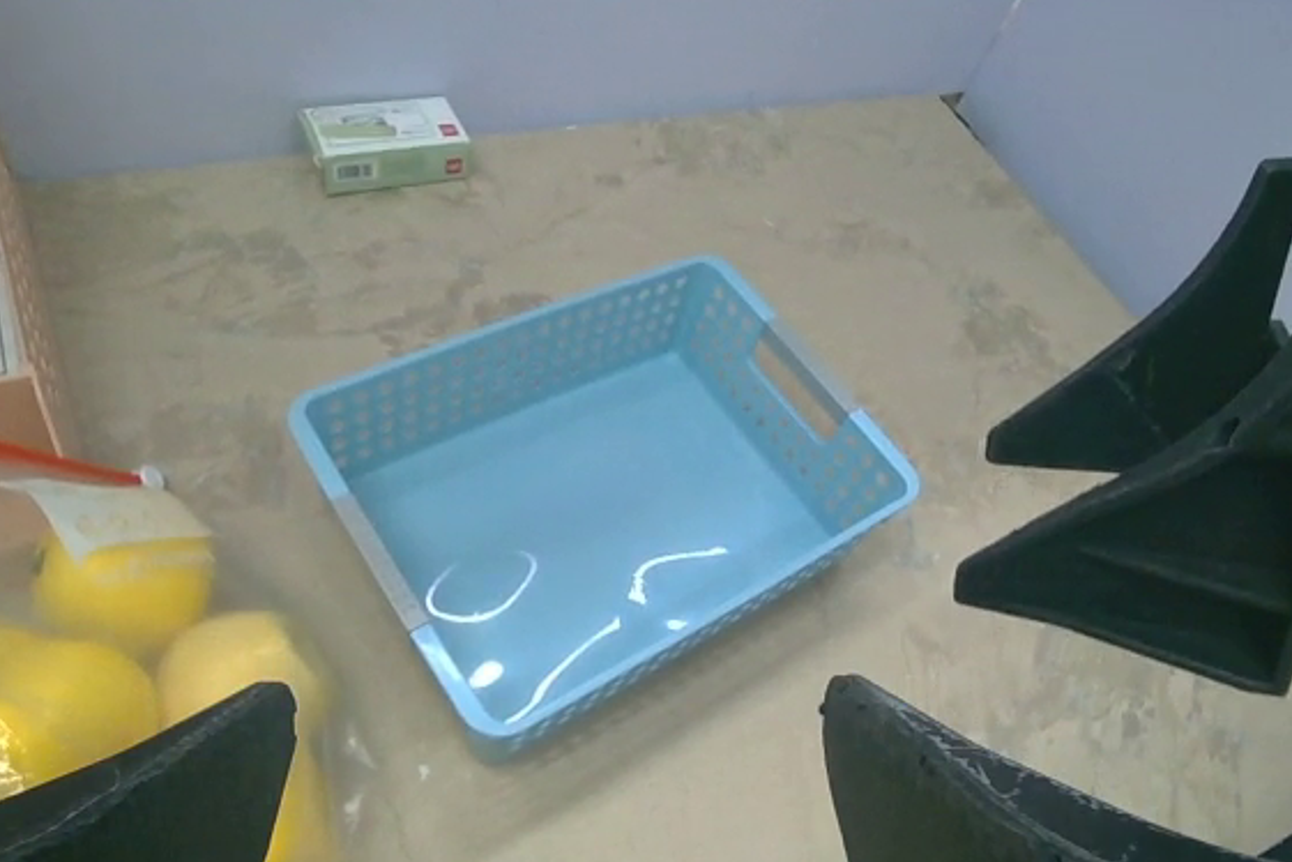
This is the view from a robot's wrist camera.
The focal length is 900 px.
> will need to grip the small green box, how wide is it
Roughly is fine.
Approximately 62 mm
> Of the round yellow fruit located at x=130, y=595 and the light-blue slotted basket, which has the smaller depth?
The round yellow fruit
> How long is the small green box from one end to the other? Roughly is fine.
Approximately 113 mm
